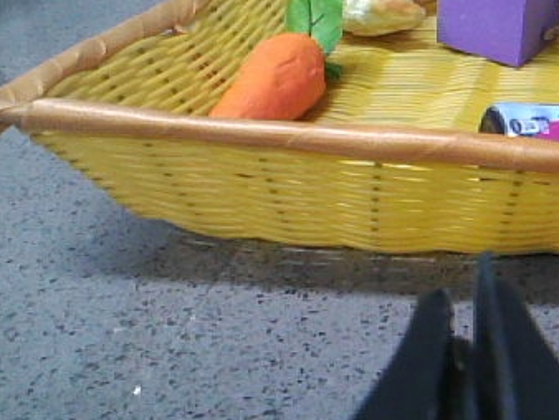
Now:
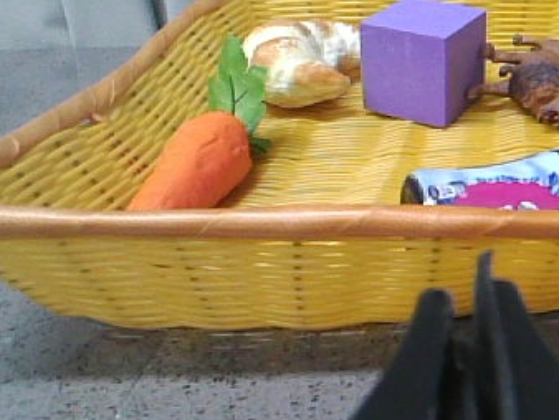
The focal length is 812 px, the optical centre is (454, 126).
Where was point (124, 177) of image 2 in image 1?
[203, 90]
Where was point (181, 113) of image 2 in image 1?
[257, 32]
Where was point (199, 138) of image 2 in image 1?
[277, 56]
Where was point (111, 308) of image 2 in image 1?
[189, 214]
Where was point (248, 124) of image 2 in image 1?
[324, 48]
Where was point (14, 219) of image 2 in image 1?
[104, 116]
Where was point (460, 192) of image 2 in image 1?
[543, 128]
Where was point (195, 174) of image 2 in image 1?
[273, 92]
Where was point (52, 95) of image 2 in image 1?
[129, 7]
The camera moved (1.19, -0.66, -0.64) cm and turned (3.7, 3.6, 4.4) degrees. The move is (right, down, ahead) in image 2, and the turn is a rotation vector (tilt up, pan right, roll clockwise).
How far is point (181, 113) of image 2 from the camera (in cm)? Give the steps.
Same point in image 1: (257, 32)
Lens distortion: small
Corrected for the turn = (257, 32) rotated by (-3.7, -3.6, -4.4) degrees = (198, 101)
Shift in x = 198 - 181 = 17 px
Pixels from centre = 198 - 454 = -256 px
Depth = (focal length * move right - pixels from centre * move ahead) / shift = (812 * 1.19 - (-256) * (-0.64)) / 17 = (966.28 - 163.84) / 17 = 802.44 / 17 = 47.2 cm
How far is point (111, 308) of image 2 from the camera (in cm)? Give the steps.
Same point in image 1: (189, 214)
Lens distortion: small
Corrected for the turn = (189, 214) rotated by (-3.7, -3.6, -4.4) degrees = (138, 293)
Shift in x = 138 - 111 = 27 px
Pixels from centre = 138 - 454 = -316 px
Depth = (focal length * move right - pixels from centre * move ahead) / shift = (812 * 1.19 - (-316) * (-0.64)) / 27 = (966.28 - 202.24) / 27 = 764.04 / 27 = 28.3 cm
